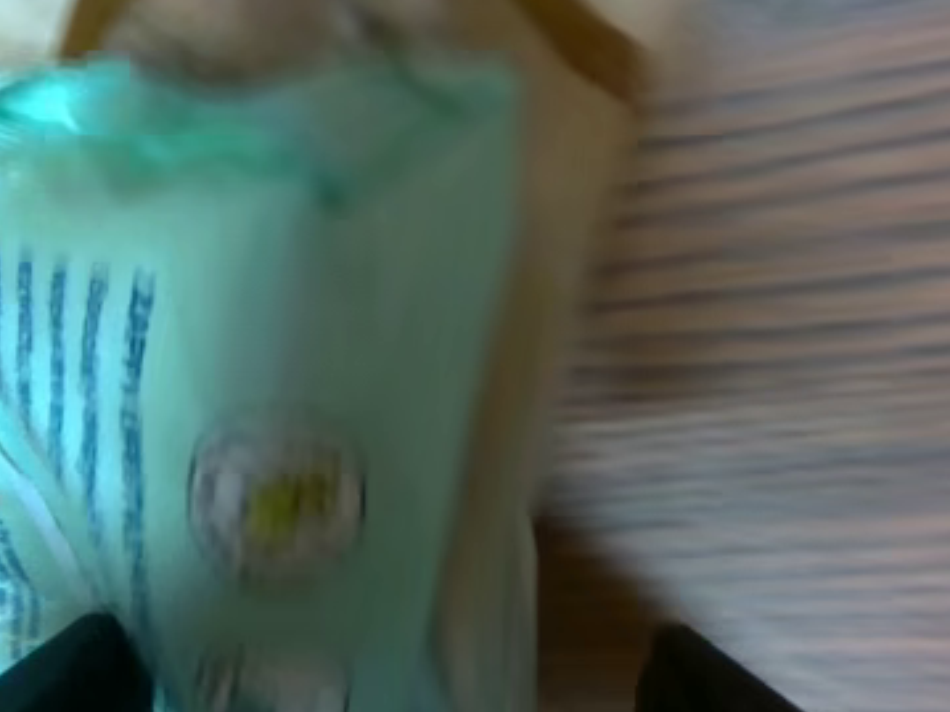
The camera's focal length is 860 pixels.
Question: Relative to the gripper, how far over to the left or right is the green packet in inches? Digits only. Use signs: + is right.
Answer: -0.9

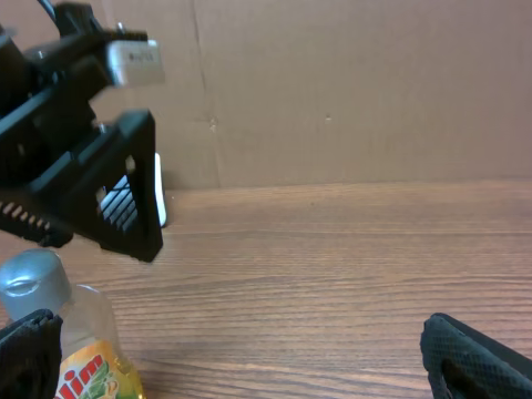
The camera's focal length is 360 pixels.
Question: Relative to the gripper, how far over to the left or right is the bottle cap in inches? Digits only. Use signs: + is right.
Answer: -4.4

